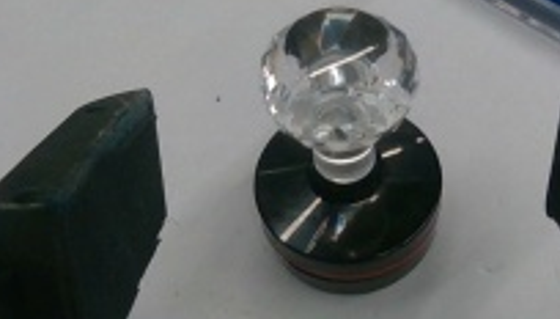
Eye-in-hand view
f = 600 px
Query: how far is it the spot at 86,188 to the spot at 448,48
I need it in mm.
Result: Approximately 163 millimeters.
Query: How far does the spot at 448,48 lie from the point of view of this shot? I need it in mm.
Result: The camera is 212 millimeters from the spot at 448,48.
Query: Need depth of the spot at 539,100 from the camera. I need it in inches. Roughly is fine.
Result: Close to 8 inches.
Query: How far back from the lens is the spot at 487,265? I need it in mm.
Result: About 168 millimeters from the camera.
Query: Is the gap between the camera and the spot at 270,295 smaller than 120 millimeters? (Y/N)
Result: N
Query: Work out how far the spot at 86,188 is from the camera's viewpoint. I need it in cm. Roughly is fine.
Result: 8 centimeters, roughly.
